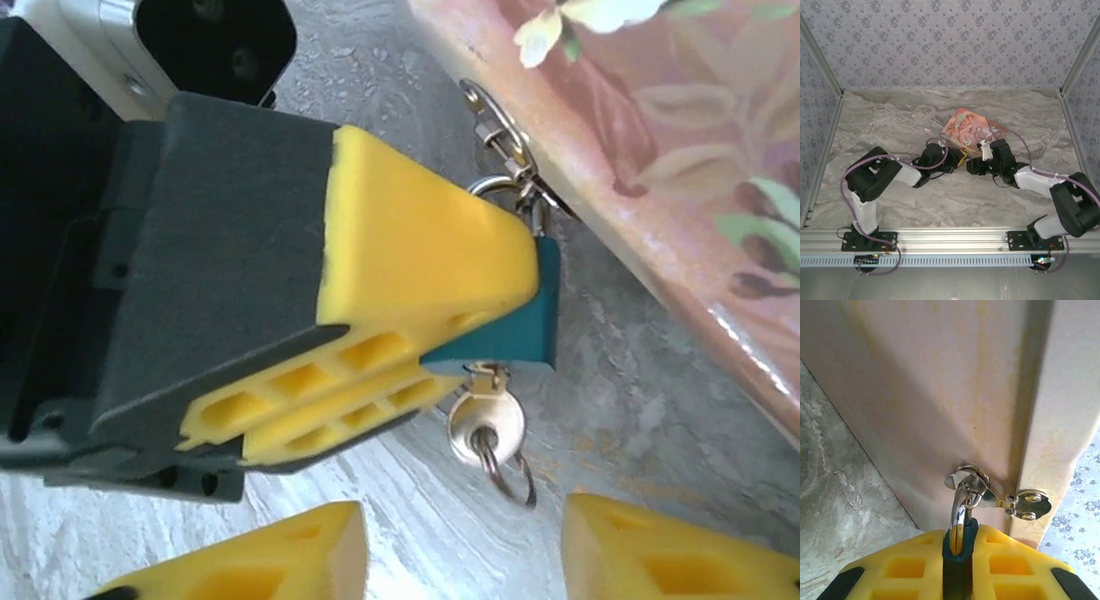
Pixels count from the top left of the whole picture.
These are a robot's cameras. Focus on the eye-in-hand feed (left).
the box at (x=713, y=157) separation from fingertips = 0.070m
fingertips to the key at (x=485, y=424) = 0.017m
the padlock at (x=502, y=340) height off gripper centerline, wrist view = Up by 0.027m
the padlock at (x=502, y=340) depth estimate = 0.097m
